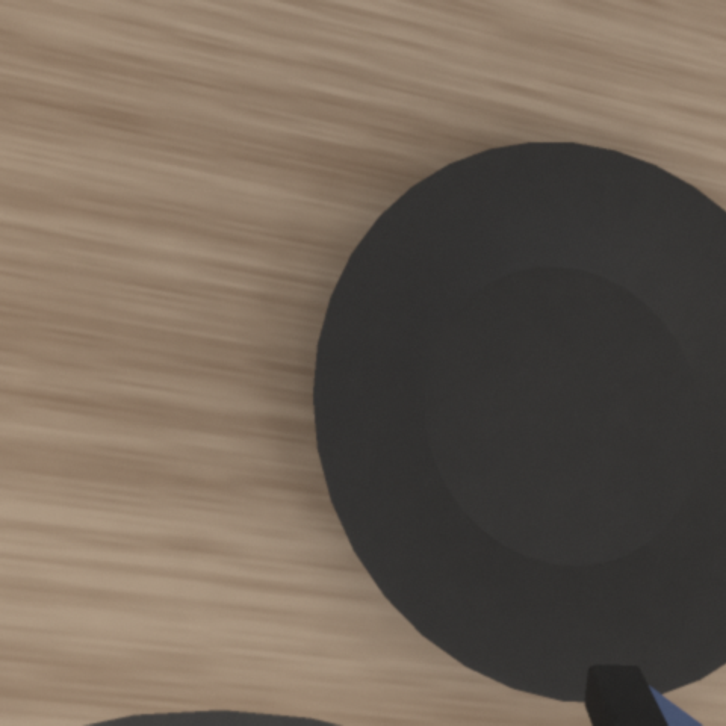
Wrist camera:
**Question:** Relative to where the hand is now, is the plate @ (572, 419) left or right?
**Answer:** right

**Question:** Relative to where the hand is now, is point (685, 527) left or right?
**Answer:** right

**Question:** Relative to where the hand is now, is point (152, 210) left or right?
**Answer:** left

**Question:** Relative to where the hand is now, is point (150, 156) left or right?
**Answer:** left

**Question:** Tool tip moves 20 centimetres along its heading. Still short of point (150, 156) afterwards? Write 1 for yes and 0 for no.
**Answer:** 0

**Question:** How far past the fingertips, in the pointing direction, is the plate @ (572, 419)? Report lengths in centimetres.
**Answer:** 13.1

